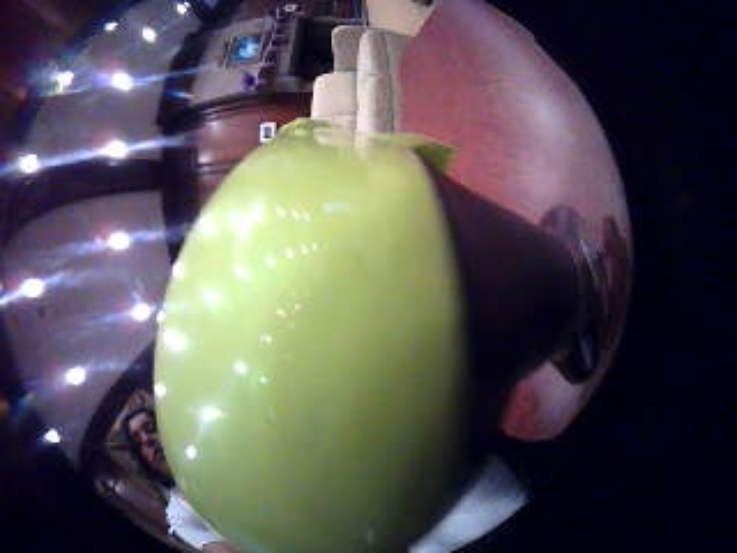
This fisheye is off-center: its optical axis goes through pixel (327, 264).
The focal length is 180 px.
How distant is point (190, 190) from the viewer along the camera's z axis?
285.0cm

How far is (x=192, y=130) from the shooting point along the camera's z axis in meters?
2.400

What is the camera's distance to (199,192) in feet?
9.432

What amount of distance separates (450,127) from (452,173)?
0.090 metres

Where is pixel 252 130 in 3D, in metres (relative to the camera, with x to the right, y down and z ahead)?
(-1.314, -2.366, 2.502)

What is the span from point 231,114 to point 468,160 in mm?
3908

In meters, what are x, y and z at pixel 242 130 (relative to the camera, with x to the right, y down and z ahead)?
(-1.497, -2.400, 2.495)

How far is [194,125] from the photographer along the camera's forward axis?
2.366 metres

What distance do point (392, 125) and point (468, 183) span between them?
35.08 inches

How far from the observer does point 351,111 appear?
47.18 inches

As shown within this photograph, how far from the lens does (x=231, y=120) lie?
2.411 m

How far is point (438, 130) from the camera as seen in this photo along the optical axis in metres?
0.257

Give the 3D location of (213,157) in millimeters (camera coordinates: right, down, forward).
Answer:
(-2141, -2011, 2656)

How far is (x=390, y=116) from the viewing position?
2.546 ft

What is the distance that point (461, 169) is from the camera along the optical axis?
8.59 inches

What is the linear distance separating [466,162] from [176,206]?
4.523m

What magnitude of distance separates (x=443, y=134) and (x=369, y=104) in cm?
87.3
